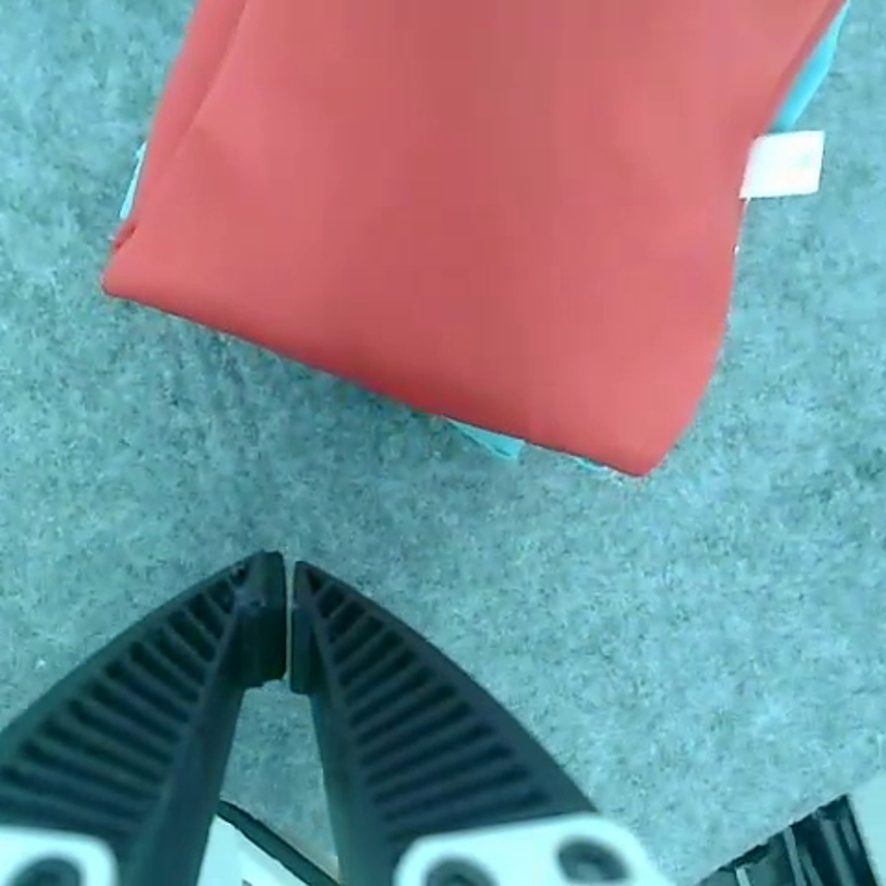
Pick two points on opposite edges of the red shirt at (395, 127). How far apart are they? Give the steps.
Actual size ≈ 14.4 cm
Edges: (180, 56), (738, 240)
Size in pixels = √((738 - 180)² + (240 - 56)²) = 588 px
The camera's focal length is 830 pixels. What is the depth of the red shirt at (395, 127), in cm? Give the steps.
Depth = focal length × actual size / size in pixels = 830 × 14.4 / 588 = 20.3 cm
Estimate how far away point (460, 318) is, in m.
0.20
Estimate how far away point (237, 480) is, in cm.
25.9
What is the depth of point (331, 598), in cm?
12.5
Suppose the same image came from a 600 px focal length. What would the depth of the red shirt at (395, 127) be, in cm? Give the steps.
Depth = focal length × actual size / size in pixels = 600 × 14.4 / 588 = 14.7 cm
